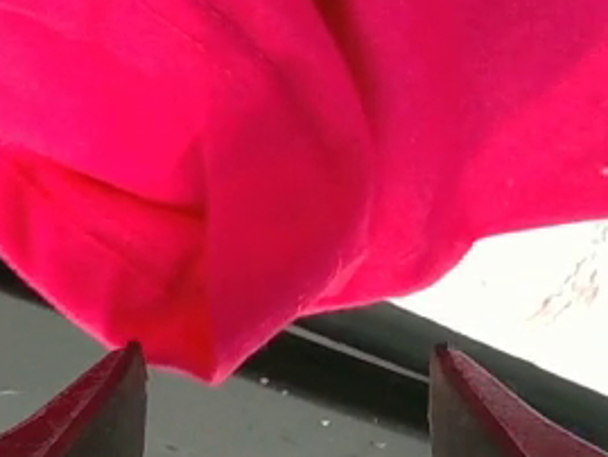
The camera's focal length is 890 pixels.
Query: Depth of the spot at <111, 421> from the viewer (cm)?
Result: 12.0
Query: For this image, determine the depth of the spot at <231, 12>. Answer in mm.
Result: 129
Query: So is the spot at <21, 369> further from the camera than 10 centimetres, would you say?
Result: yes
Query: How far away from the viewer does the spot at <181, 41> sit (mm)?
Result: 134
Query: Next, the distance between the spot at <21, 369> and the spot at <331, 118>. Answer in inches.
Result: 4.1
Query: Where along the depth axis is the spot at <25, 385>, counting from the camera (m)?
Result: 0.205
